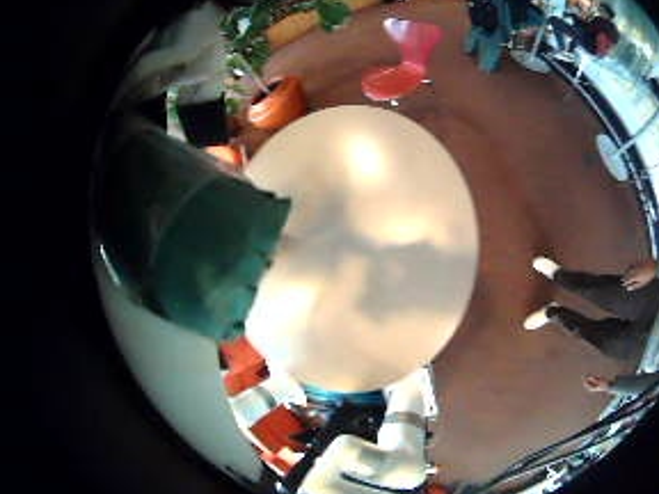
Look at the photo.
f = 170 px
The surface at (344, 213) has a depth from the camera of 44.2cm.
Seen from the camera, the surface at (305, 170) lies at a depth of 52.7cm.
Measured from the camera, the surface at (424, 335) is 32.0cm away.
